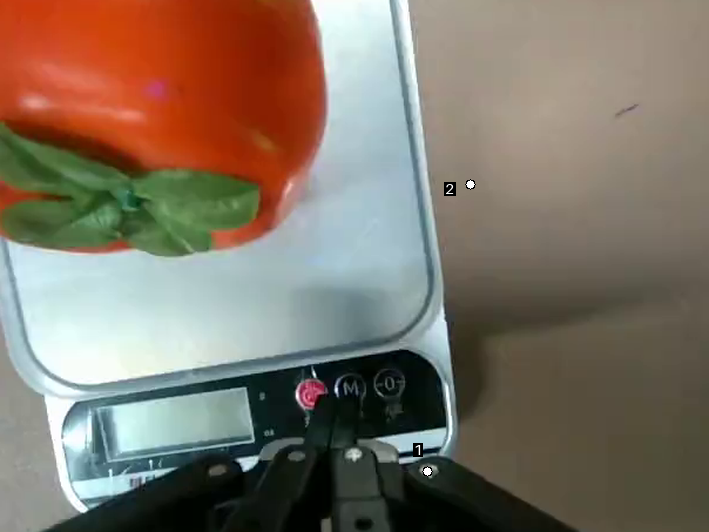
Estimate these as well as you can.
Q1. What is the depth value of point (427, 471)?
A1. Roughly 10.2 cm.

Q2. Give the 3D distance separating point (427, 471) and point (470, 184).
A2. Roughly 12.0 cm.

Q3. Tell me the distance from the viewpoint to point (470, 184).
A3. Roughly 18.6 cm.

